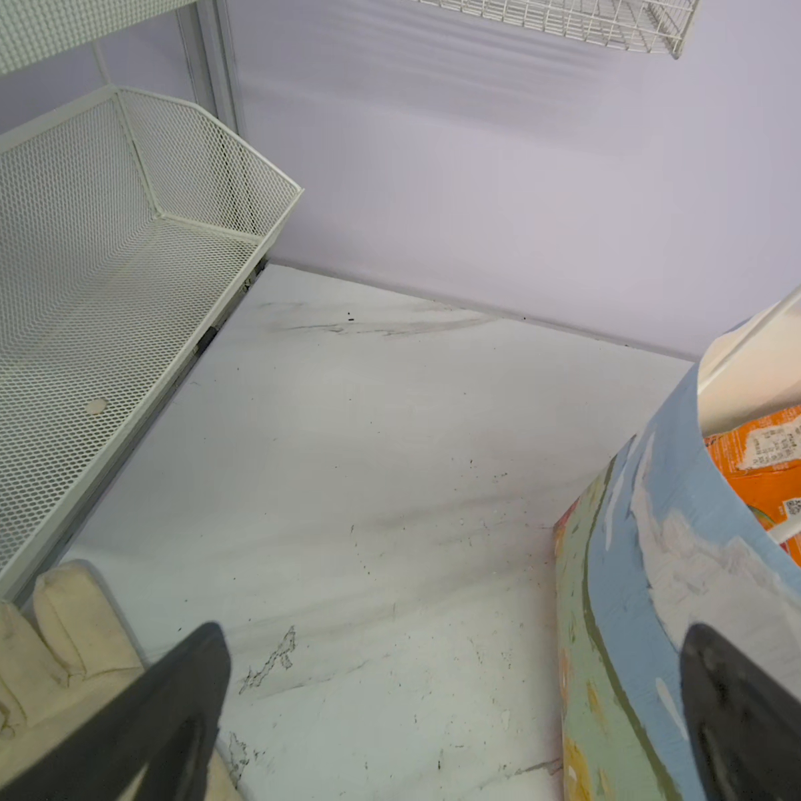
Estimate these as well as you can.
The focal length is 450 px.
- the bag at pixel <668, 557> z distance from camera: 168 mm.
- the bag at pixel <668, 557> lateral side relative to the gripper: Right.
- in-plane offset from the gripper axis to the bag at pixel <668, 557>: Right 78 mm / down 39 mm.
